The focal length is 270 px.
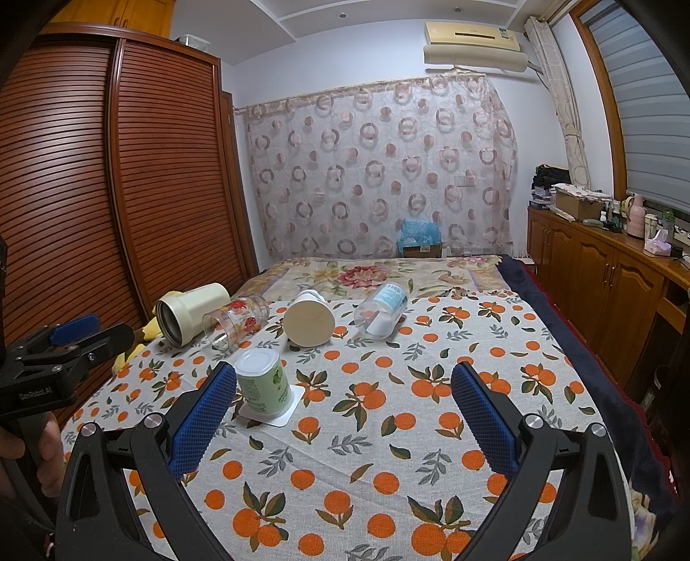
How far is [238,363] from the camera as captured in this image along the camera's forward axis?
0.823ft

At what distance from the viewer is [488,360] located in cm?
28.5

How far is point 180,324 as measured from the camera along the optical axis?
367 mm

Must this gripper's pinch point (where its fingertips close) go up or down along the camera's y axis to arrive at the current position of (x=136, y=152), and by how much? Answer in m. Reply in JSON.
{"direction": "up", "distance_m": 0.575}

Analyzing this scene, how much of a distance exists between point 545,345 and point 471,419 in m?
0.298

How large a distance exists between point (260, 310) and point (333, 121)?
81.39 inches

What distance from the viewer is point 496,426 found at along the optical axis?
0.211ft

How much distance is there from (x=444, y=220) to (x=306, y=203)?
118.8 centimetres

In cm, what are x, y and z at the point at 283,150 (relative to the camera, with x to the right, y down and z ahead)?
(-52.9, -123.2, 208.1)

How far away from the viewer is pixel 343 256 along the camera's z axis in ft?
7.746

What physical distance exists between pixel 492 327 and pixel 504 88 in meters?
2.334

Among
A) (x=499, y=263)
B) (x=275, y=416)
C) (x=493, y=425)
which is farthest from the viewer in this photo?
(x=499, y=263)

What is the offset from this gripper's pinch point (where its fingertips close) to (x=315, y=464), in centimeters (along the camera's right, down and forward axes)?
(-2.6, 11.5, 6.6)

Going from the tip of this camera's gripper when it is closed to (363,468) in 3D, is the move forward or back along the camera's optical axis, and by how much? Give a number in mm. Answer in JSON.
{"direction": "forward", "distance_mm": 57}

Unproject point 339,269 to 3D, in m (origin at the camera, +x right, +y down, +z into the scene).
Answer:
(-0.026, -0.115, 1.503)

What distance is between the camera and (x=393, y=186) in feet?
6.677

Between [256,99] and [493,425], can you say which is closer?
[493,425]

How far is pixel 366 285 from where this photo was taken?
126.7cm

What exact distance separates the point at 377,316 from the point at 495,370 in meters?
0.170

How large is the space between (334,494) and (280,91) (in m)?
2.668

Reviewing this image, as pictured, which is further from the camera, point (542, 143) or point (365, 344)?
point (542, 143)

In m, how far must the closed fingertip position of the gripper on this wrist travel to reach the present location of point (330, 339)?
0.257

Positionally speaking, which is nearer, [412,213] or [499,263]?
[499,263]

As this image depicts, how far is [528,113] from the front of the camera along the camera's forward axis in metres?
1.447

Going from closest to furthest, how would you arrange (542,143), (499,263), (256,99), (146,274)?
(146,274)
(499,263)
(542,143)
(256,99)

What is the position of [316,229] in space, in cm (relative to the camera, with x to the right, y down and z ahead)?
(-24.1, -54.2, 231.9)

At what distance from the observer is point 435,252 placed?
6.395ft
